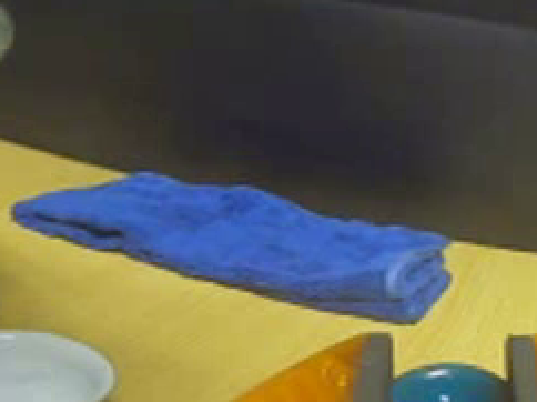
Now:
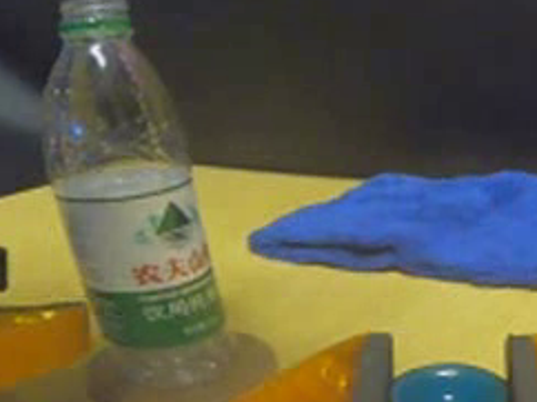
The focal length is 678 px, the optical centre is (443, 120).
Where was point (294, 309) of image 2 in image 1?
[24, 269]
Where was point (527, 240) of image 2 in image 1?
[232, 246]
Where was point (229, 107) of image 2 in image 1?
[34, 91]
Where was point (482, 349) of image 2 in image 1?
[159, 321]
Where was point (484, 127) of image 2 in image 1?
[231, 146]
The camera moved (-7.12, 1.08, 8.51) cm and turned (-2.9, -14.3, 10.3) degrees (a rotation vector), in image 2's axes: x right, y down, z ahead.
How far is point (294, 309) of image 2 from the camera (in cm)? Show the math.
Same point in image 1: (24, 269)
Lens distortion: too large to triangulate
Depth ≈ 37.6 cm
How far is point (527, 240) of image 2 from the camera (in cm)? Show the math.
Same point in image 1: (232, 246)
Lens distortion: too large to triangulate
Depth ≈ 44.0 cm
